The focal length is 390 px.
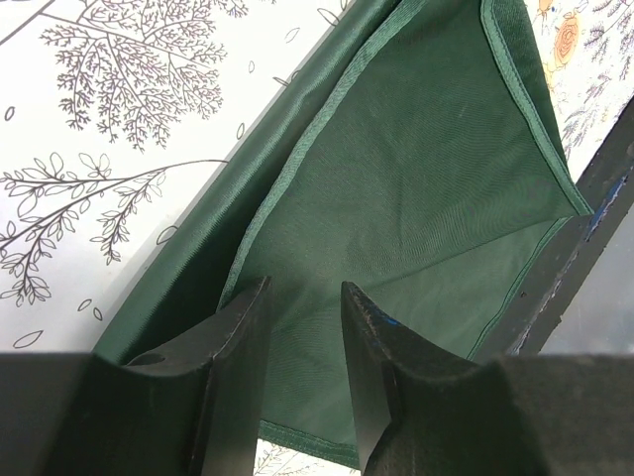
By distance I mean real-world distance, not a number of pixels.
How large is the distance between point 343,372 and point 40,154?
163mm

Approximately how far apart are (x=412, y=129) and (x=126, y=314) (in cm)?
14.2

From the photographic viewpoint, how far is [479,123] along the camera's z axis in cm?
20.5

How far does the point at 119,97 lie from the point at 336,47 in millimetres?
76

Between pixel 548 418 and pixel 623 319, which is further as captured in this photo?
pixel 623 319

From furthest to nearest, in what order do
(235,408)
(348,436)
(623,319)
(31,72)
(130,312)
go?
(623,319) → (348,436) → (130,312) → (31,72) → (235,408)

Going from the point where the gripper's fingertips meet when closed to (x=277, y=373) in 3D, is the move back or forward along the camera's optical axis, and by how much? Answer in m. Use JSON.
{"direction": "forward", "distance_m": 0.028}

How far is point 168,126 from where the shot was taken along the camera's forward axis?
4.78 inches

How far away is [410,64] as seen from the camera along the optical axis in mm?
166

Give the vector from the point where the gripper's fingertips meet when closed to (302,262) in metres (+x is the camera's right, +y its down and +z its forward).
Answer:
(-0.001, -0.009, 0.017)

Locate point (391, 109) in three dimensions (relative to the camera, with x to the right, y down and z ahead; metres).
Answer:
(0.036, -0.057, 0.168)

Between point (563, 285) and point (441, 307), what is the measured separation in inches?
7.49

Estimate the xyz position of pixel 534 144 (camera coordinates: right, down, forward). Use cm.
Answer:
(13.9, -6.0, 23.7)

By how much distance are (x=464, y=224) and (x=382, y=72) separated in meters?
0.11

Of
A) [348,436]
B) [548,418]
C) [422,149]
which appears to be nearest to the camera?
[548,418]

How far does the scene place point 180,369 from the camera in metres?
0.07

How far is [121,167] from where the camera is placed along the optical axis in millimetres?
117

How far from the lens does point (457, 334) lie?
262 mm

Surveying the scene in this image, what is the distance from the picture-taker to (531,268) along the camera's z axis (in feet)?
1.01

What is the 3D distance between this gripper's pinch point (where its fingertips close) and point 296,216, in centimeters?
2.9

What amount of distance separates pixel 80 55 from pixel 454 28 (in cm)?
15.0

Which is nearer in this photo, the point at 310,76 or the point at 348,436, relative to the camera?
the point at 310,76

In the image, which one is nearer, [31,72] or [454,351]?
[31,72]

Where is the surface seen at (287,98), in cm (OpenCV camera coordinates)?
(-0.8, -5.1, 13.8)

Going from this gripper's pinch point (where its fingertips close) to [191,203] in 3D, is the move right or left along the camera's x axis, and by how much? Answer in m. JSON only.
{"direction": "left", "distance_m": 0.039}

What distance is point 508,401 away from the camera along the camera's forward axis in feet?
0.10

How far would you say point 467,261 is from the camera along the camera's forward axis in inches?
9.44
